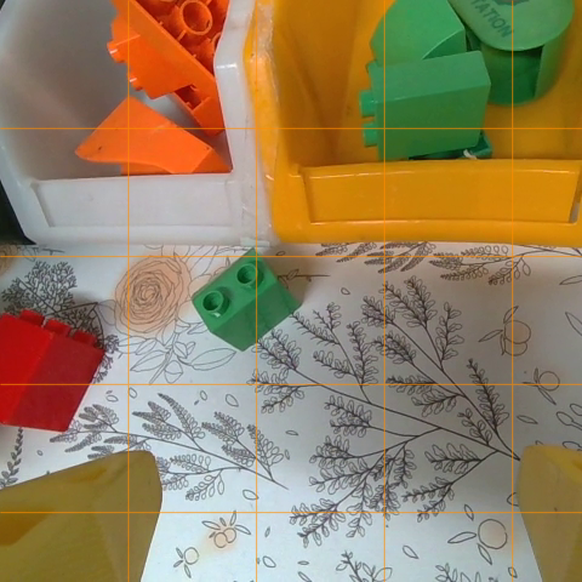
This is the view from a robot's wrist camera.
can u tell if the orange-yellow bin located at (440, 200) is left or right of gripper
right
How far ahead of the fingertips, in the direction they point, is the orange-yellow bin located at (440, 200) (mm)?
approximately 87 millimetres
